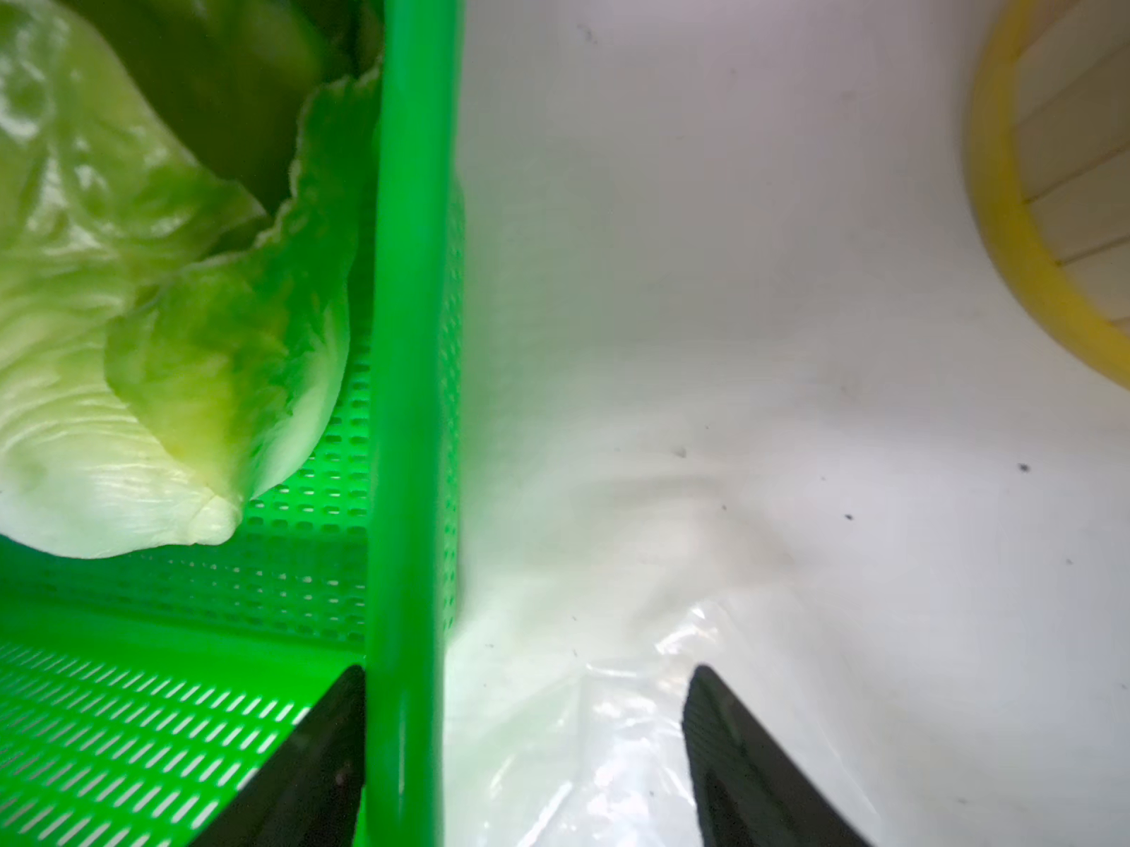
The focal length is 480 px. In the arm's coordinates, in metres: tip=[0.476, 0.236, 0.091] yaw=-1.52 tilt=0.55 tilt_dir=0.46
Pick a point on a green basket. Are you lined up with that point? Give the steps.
Green basket: at (73, 701)
Going straight down, the gripper lands at: (580, 581)
Offset right in the image ≈ -0.179 m
Offset up in the image ≈ -0.043 m
Image right, in the arm's axes = (cos(yaw), sin(yaw)) = (cos(-1.52), sin(-1.52)) = (0.051, -0.999)
Image up, in the arm's axes = (-sin(yaw), cos(yaw)) = (0.999, 0.051)
Move = offset right × image right + offset up × image up = -0.179 × (0.051, -0.999) + (-0.043) × (0.999, 0.051) = (-0.052, 0.177) m
New position = tip + move = (0.476, 0.236) + (-0.052, 0.177) = (0.424, 0.413) m
Length of the move = √((-0.052)² + 0.177²) = 0.184 m
Lined up (within 0.02 m)? 0.184 ≥ 0.02, so no
